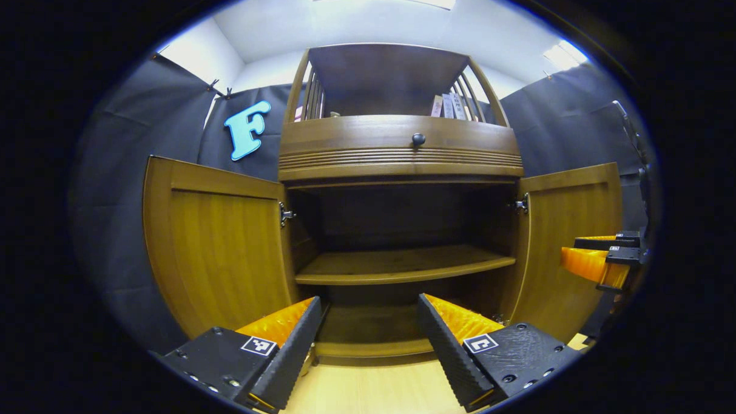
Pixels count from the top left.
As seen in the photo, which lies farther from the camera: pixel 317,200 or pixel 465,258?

Pixel 317,200 is farther.

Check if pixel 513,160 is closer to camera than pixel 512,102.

yes

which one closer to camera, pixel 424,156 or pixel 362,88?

Pixel 424,156, by the look of it.

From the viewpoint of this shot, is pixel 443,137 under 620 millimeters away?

yes

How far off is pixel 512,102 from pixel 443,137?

Straight line: 912 millimeters.

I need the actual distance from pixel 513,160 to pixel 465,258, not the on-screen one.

Close to 284 millimeters.

